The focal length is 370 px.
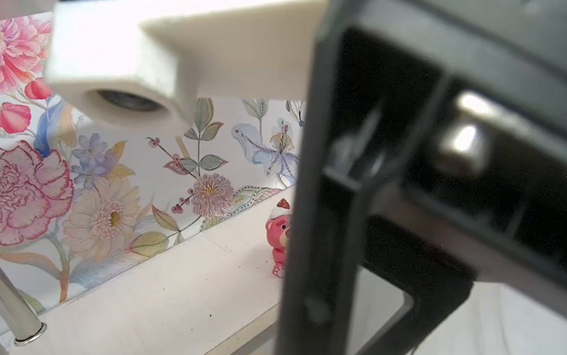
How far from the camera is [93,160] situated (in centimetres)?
59.9

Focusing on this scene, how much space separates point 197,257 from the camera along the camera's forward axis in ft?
1.461

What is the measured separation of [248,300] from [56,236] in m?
0.395

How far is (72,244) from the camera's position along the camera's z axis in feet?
1.934

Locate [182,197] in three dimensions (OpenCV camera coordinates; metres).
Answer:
(-0.187, 0.038, 0.689)

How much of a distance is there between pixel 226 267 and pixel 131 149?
0.322m

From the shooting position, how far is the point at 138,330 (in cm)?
34.0

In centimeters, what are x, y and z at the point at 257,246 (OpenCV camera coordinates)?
(-3.1, 7.8, 43.6)

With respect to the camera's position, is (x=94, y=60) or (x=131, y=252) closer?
(x=94, y=60)

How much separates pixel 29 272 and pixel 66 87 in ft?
1.938

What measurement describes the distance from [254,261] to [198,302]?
0.253ft

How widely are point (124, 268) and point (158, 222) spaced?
94mm

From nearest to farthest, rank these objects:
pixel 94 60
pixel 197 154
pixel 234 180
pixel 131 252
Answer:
1. pixel 94 60
2. pixel 131 252
3. pixel 197 154
4. pixel 234 180

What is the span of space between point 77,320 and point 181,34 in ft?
1.271

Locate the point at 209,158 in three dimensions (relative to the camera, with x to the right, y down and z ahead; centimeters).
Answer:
(-14.0, -2.9, 71.4)

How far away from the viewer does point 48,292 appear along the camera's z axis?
0.572m

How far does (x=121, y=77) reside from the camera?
0.092 metres

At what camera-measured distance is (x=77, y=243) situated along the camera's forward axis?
59.3cm

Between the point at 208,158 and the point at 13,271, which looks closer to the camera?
the point at 13,271

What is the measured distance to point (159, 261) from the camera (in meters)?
0.457

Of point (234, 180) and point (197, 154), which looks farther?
point (234, 180)

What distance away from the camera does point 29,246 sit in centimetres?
55.7

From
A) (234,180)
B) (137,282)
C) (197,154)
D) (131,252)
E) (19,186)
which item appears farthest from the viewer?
(234,180)
